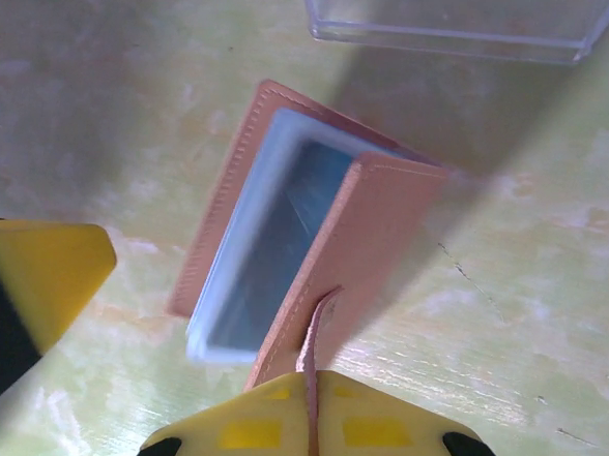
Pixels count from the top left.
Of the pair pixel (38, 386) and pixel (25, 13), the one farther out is pixel (38, 386).
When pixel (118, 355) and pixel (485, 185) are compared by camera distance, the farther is pixel (118, 355).
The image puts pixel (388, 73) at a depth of 16.8 cm.
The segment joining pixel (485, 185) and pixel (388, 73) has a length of 6.1 cm.
